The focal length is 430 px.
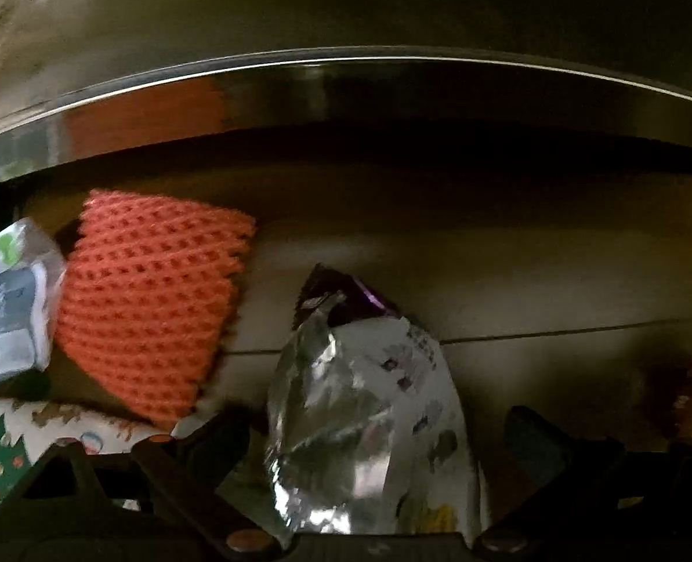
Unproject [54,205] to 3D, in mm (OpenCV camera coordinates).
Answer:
(-145, -39, 178)

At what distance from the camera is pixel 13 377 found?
170mm

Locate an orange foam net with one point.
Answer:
[151, 305]

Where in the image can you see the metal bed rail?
(383, 91)

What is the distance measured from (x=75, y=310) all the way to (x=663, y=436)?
0.293m

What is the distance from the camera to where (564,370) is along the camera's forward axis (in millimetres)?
177

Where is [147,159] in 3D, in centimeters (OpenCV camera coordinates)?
(-8.9, -5.5, 17.6)

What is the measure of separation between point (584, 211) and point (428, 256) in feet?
0.268

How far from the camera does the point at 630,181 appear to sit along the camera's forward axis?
0.604 feet

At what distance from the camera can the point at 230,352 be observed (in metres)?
0.175

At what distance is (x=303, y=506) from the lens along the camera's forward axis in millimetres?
110

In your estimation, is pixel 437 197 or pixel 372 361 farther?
pixel 437 197

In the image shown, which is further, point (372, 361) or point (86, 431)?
point (86, 431)

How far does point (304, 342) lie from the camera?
4.79 inches

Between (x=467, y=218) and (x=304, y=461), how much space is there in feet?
0.395

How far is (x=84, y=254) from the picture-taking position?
0.537ft

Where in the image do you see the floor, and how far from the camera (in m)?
(557, 282), 0.179 m

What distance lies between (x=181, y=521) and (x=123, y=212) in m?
0.139

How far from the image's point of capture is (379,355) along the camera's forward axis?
12.0 cm
